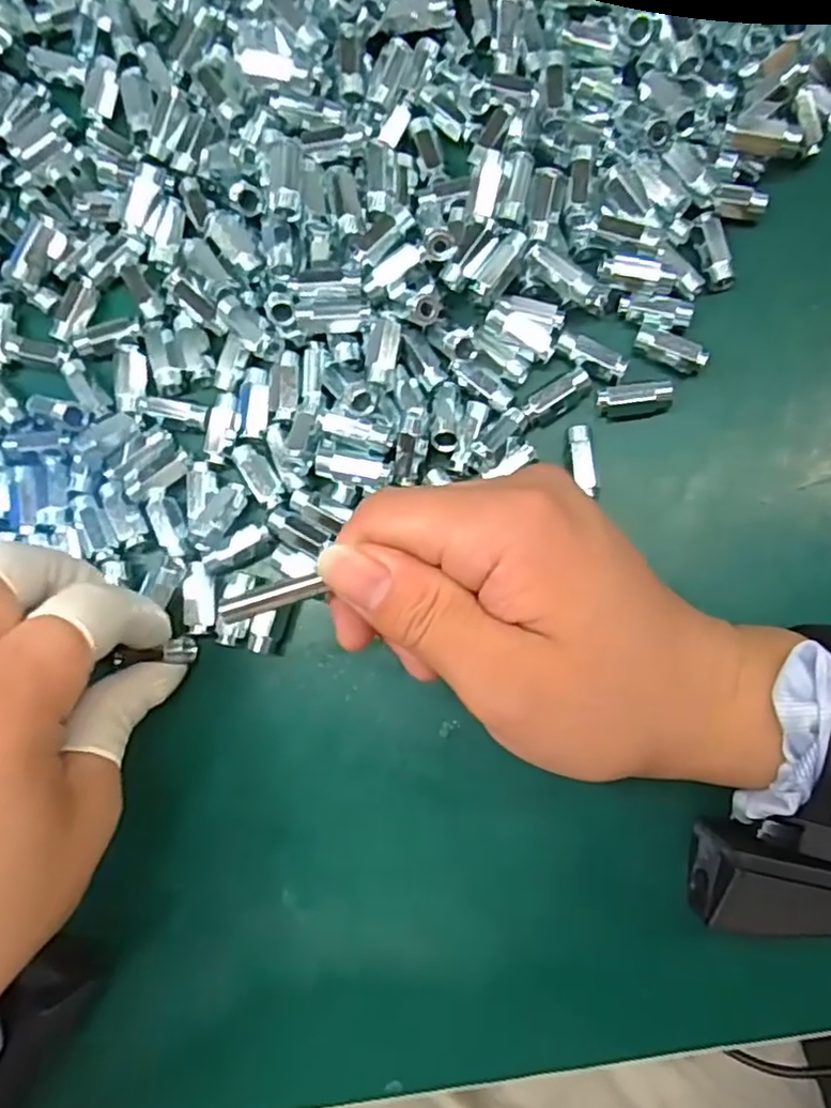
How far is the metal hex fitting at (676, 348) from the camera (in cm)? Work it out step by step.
Endpoints: (636, 334), (705, 366)
Physical span ≈ 2.8 cm
Apparent span = √((705 - 636)² + (366 - 334)²) = 76 px
Focal length ≈ 700 px
Depth = focal length · physical span / apparent span = 700 · 2.8 / 76 = 25.8 cm
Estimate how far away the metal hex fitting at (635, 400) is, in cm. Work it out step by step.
Endpoints: (596, 404), (673, 396)
Physical span ≈ 2.9 cm
Apparent span = √((673 - 596)² + (404 - 396)²) = 77 px
Depth = focal length · physical span / apparent span = 700 · 2.9 / 77 = 26.4 cm
